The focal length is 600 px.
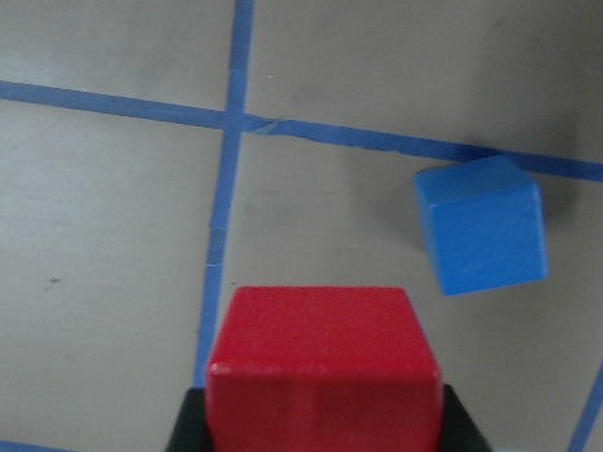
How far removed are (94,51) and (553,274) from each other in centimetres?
27.6

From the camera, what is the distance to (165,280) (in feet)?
1.146

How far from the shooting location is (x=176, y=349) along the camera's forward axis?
1.201ft

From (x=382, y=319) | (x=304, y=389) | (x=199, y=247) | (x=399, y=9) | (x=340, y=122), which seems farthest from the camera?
(x=199, y=247)

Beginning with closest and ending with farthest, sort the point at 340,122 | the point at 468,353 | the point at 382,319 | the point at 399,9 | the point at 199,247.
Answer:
the point at 382,319 → the point at 399,9 → the point at 340,122 → the point at 199,247 → the point at 468,353

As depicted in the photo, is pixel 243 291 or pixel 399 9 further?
pixel 399 9

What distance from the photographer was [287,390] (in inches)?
5.00

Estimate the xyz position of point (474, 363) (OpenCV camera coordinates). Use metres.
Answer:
(0.103, 0.082, 0.366)

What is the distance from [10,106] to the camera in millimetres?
312

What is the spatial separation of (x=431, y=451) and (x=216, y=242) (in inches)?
8.90

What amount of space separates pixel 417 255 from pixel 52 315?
22.0cm

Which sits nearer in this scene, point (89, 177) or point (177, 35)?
point (177, 35)

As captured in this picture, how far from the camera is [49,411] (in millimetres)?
385

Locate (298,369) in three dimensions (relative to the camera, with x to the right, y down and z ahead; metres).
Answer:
(-0.001, 0.030, 0.127)

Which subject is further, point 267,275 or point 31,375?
point 31,375

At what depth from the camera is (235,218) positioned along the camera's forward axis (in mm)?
334

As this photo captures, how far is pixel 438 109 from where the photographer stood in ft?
1.020

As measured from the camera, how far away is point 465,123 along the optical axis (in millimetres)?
313

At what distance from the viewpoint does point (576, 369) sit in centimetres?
36.7

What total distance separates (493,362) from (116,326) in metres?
0.226

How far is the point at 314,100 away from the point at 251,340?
0.195m

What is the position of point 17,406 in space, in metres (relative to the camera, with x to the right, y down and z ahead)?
(-0.183, 0.116, 0.384)

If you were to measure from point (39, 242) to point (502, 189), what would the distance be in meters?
0.252
